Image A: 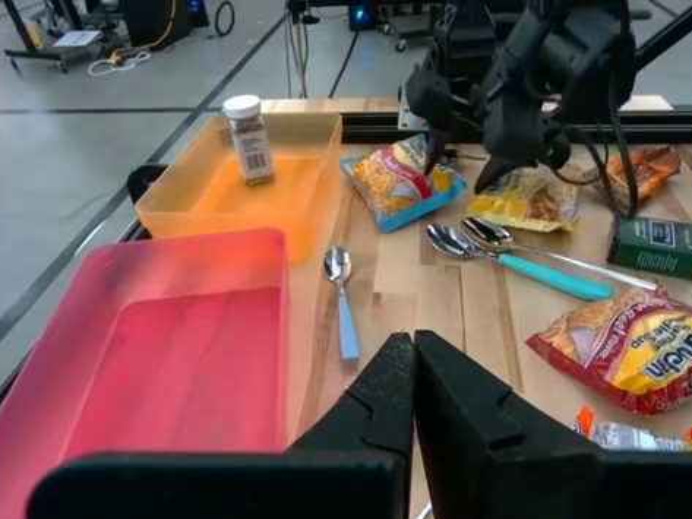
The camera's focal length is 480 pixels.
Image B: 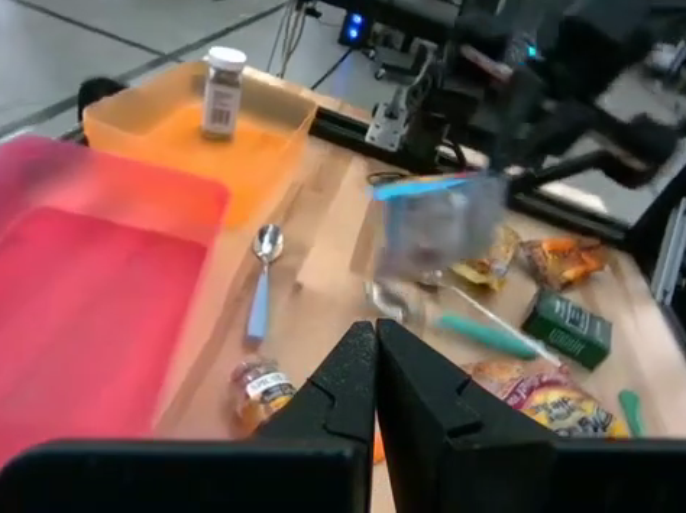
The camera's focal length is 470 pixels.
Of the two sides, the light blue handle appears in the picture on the right.
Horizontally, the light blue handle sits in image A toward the right.
